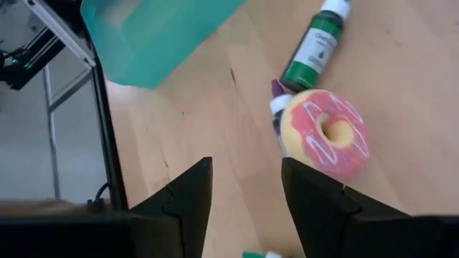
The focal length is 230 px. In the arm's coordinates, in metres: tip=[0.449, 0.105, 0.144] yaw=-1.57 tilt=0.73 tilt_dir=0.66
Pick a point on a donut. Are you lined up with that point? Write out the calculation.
Donut: pixel (323, 126)
Where the gripper would land if it went straight down: (310, 171)
Offset right in the image ≈ 0.021 m
Offset up in the image ≈ 0.037 m
Image right, in the arm's axes = (cos(yaw), sin(yaw)) = (cos(-1.57), sin(-1.57)) = (0.001, -1.000)
Image up, in the arm's axes = (-sin(yaw), cos(yaw)) = (1.000, 0.001)
Move = offset right × image right + offset up × image up = 0.021 × (0.001, -1.000) + 0.037 × (1.000, 0.001) = (0.037, -0.021) m
New position = tip + move = (0.449, 0.105) + (0.037, -0.021) = (0.486, 0.084) m
Length of the move = √(0.037² + (-0.021)²) = 0.043 m
Lined up (within 0.02 m)? 0.043 ≥ 0.02, so no
